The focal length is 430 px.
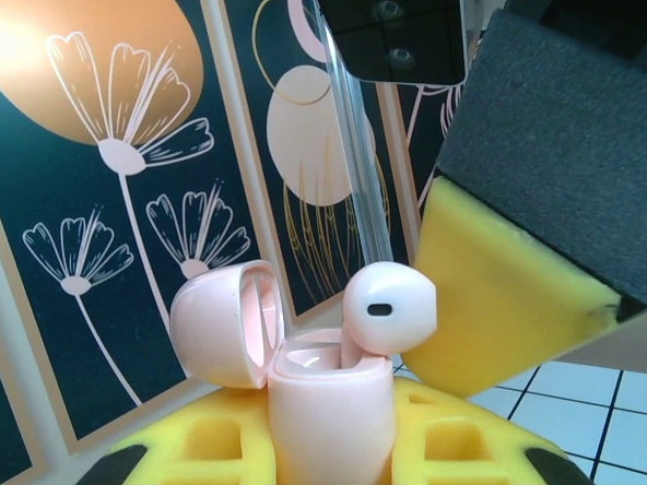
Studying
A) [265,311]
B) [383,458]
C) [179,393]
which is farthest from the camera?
[179,393]

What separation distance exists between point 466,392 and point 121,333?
0.520 m

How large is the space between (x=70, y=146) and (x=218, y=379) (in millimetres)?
507

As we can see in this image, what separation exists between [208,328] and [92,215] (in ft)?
1.633

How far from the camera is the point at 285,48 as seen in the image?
0.731 m

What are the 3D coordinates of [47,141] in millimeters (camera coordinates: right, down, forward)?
(-298, -109, 467)

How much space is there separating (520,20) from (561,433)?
0.540 metres

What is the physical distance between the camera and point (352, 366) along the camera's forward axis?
70mm

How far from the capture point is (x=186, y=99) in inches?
23.32

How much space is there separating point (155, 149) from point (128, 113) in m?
0.052

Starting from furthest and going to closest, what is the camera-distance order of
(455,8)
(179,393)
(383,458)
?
1. (179,393)
2. (455,8)
3. (383,458)

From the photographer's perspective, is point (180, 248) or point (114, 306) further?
point (180, 248)

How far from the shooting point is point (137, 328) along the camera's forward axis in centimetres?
53.2

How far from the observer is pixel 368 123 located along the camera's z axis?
0.824 m

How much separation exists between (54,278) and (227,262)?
0.224 meters

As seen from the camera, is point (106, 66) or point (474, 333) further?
point (106, 66)

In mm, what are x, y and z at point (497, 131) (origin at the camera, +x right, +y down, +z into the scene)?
(28, -18, 69)

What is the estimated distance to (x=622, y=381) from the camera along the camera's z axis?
550mm

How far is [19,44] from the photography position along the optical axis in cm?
45.2

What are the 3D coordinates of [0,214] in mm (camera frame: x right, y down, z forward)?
(-324, -28, 435)

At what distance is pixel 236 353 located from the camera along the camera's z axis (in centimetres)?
6.9

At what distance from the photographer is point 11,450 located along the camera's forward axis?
43.4 cm
